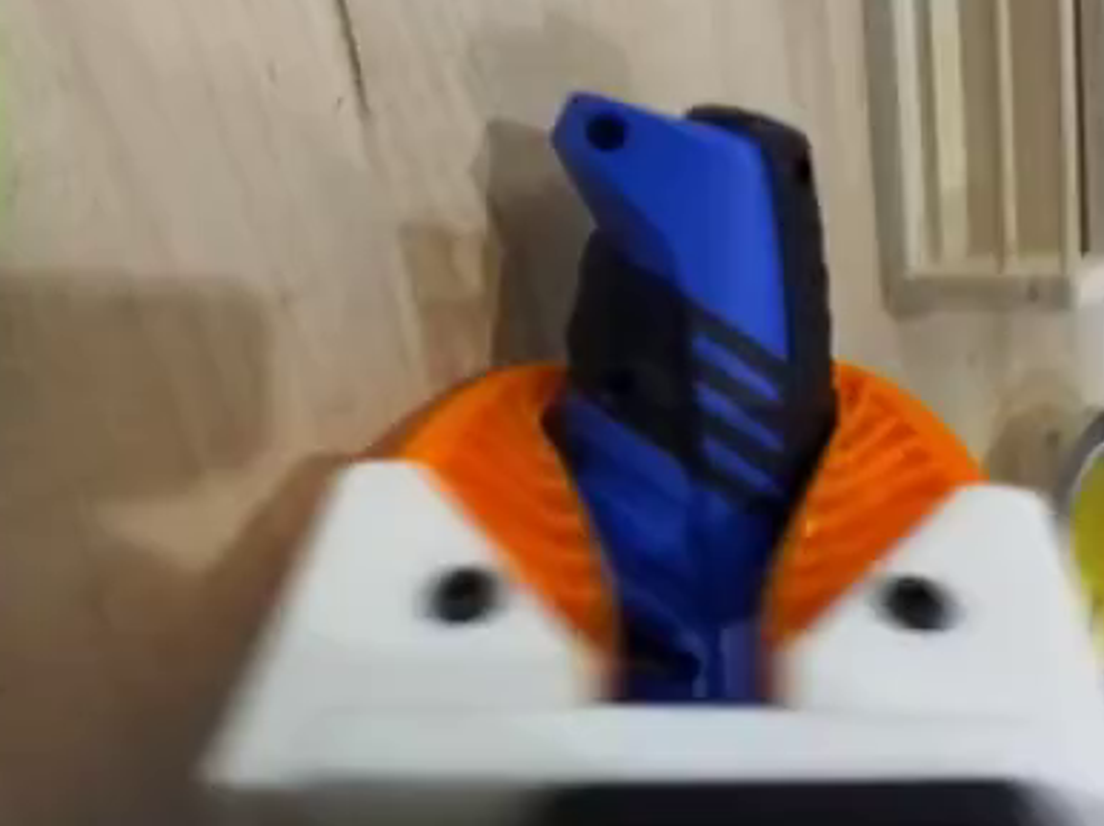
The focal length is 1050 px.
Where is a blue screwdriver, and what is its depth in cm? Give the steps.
Pixel: (690, 372)
Edge pixels: (559, 397), (833, 402)
Size in pixels = √((833 - 559)² + (402 - 397)²) = 274 px
Real size ≈ 4.6 cm
Distance from the camera = focal length · real size / size in pixels = 1050 · 4.6 / 274 = 17.6 cm
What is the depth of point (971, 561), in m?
0.138
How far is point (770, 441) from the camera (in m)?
0.170
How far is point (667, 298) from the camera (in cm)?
17.1
